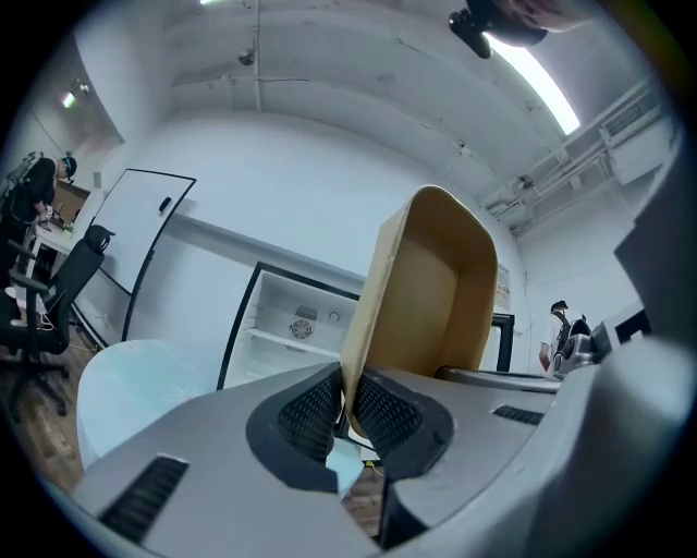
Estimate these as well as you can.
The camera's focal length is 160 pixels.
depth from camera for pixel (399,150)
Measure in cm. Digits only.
149
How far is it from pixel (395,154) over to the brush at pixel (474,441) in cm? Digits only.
not in view
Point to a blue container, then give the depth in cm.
blue container not found
